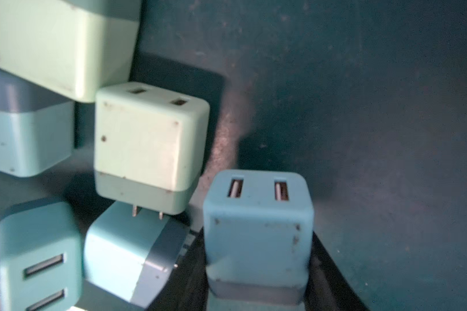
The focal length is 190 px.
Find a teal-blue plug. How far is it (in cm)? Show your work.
Position in the image: (258, 229)
Opposite edges: (204, 239), (311, 239)
Apparent span = 311 - 204 = 107 px
Physical span ≈ 3.9 cm
Distance from the camera = focal length · physical span / apparent span = 190 · 3.9 / 107 = 6.9 cm
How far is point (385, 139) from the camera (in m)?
0.095
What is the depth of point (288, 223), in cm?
6.7
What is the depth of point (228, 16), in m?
0.083
